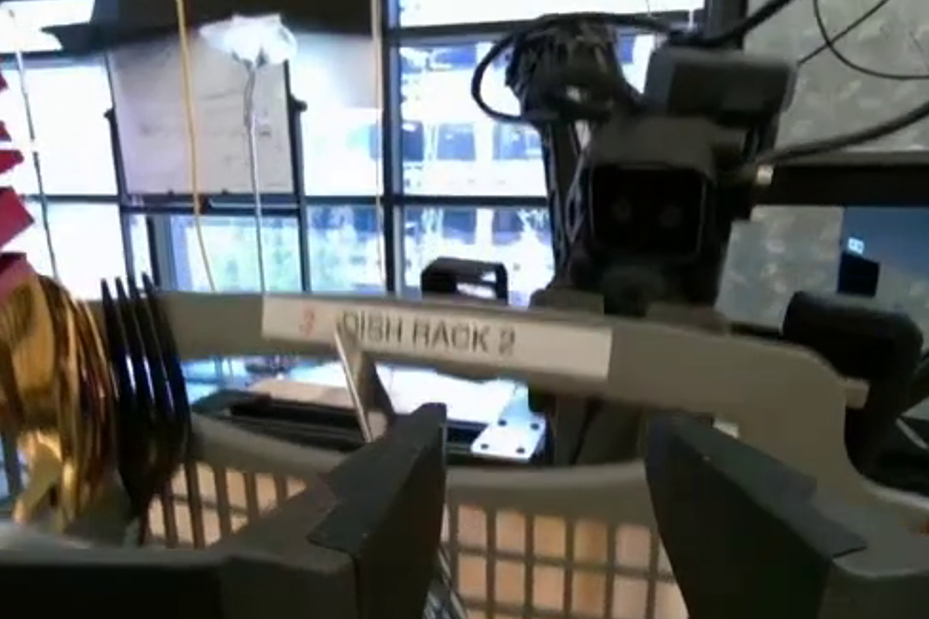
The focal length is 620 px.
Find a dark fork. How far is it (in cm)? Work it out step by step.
Pixel: (147, 369)
Endpoints: (139, 289), (159, 499)
Size in pixels = sqrt((159 - 139)^2 + (499 - 289)^2) = 211 px
Real size ≈ 7.0 cm
Distance = focal length * real size / size in pixels = 620 * 7.0 / 211 = 20.6 cm
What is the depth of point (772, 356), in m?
0.157
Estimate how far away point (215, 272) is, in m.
3.364
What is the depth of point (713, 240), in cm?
24.3
